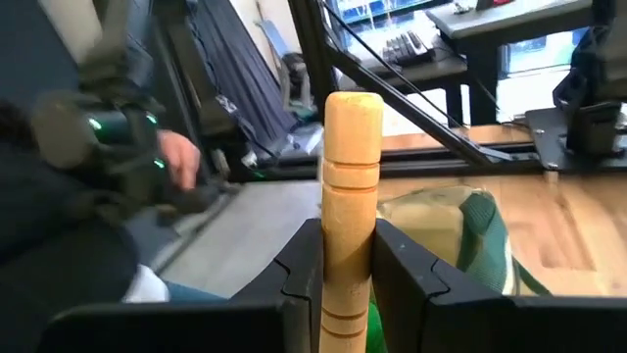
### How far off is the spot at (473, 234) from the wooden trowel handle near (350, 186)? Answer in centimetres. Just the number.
14.2

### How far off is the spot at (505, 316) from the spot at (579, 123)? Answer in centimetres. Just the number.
50.2

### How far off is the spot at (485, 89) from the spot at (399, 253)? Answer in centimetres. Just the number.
89.1

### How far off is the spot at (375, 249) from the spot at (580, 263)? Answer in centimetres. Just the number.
34.4

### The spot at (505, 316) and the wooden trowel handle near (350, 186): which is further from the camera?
wooden trowel handle near (350, 186)

